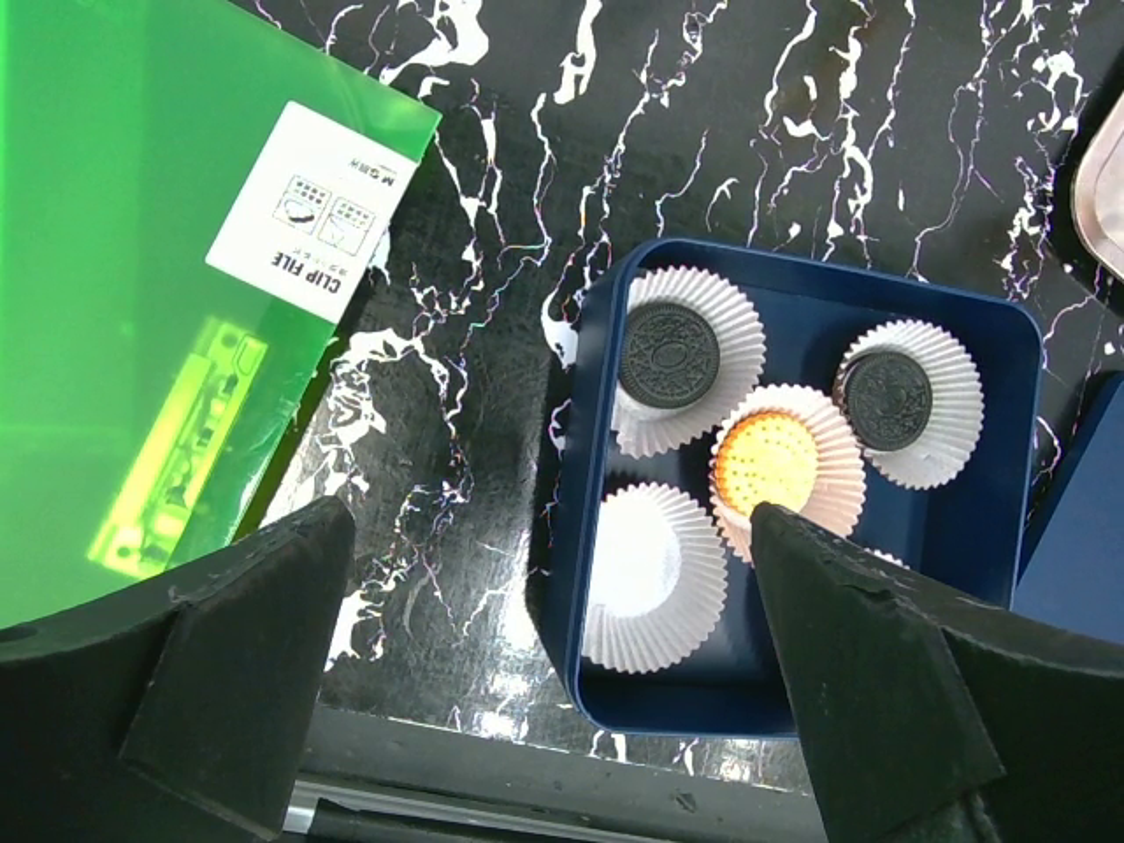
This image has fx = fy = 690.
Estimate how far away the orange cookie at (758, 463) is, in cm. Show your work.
Real span ~ 4.7 cm
Endpoints: (715, 470), (816, 456)
Span in pixels = sqrt((816 - 715)**2 + (470 - 456)**2) = 102 px
Depth = focal length * real span / span in pixels = 690 * 4.7 / 102 = 31.8 cm
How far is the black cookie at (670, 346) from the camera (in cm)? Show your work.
Real span ~ 4.5 cm
Endpoints: (670, 302), (670, 408)
Span in pixels = 408 - 302 = 106 px
Depth = focal length * real span / span in pixels = 690 * 4.5 / 106 = 29.3 cm
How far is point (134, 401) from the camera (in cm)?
25.0
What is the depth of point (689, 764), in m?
0.314
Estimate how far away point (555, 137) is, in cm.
29.6
